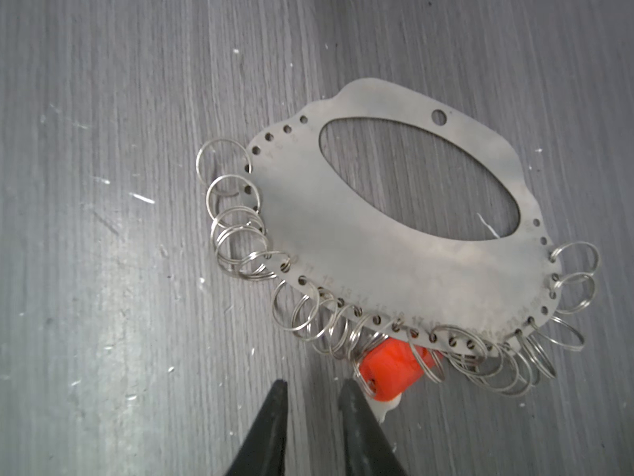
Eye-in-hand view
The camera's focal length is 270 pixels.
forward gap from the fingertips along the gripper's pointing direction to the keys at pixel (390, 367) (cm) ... 2.0
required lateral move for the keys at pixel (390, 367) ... right
